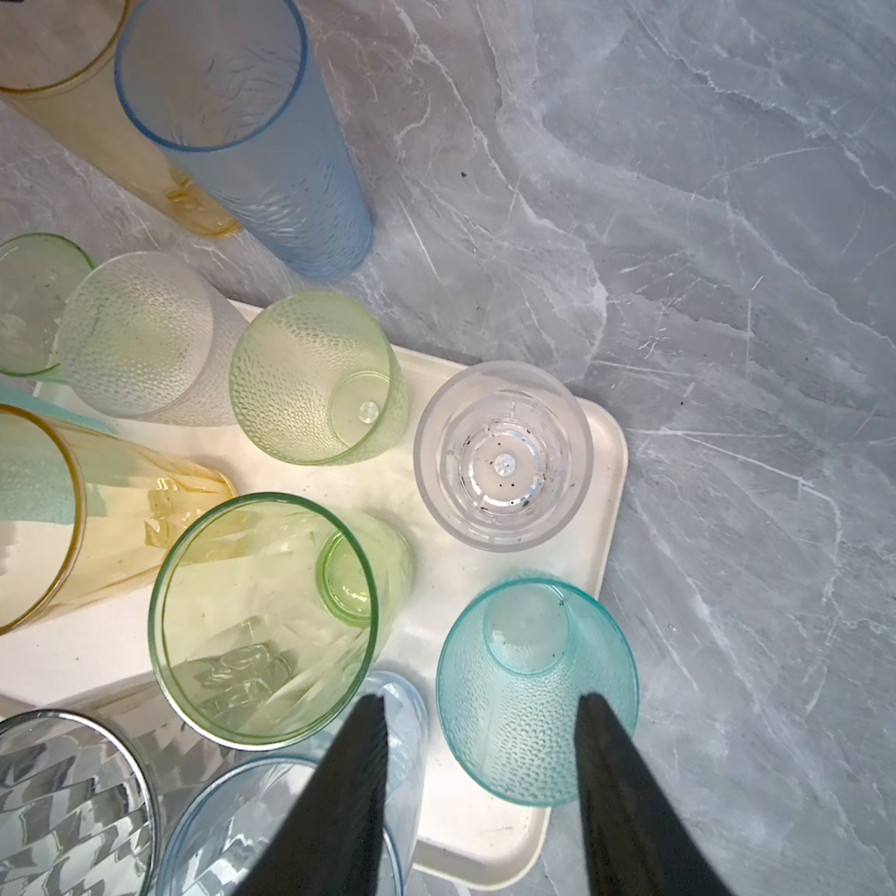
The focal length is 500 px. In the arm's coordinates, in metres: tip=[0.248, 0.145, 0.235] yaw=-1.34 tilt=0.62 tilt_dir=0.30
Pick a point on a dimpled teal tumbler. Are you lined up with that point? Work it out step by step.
Dimpled teal tumbler: at (538, 648)
Going straight down, the gripper lands at: (497, 612)
Offset right in the image ≈ 0.016 m
Offset up in the image ≈ -0.013 m
Image right, in the arm's axes = (cos(yaw), sin(yaw)) = (cos(-1.34), sin(-1.34)) = (0.229, -0.973)
Image up, in the arm's axes = (-sin(yaw), cos(yaw)) = (0.973, 0.229)
Move = offset right · image right + offset up · image up = 0.016 · (0.229, -0.973) + (-0.013) · (0.973, 0.229) = (-0.009, -0.019) m
Goal = tip + move = (0.248, 0.145) + (-0.009, -0.019) = (0.239, 0.126) m
Length of the move = √((-0.009)² + (-0.019)²) = 0.021 m
Lined up (within 0.02 m)? 0.021 ≥ 0.02, so no
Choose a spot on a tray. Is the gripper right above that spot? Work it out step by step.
Tray: at (478, 841)
Going straight down, the gripper lands at: (497, 612)
Offset right in the image ≈ -0.015 m
Offset up in the image ≈ -0.140 m
Image right, in the arm's axes = (cos(yaw), sin(yaw)) = (cos(-1.34), sin(-1.34)) = (0.229, -0.973)
Image up, in the arm's axes = (-sin(yaw), cos(yaw)) = (0.973, 0.229)
Move = offset right · image right + offset up · image up = -0.015 · (0.229, -0.973) + (-0.140) · (0.973, 0.229) = (-0.140, -0.017) m
Goal = tip + move = (0.248, 0.145) + (-0.140, -0.017) = (0.108, 0.128) m
Length of the move = √((-0.140)² + (-0.017)²) = 0.141 m
Lined up (within 0.02 m)? 0.141 ≥ 0.02, so no
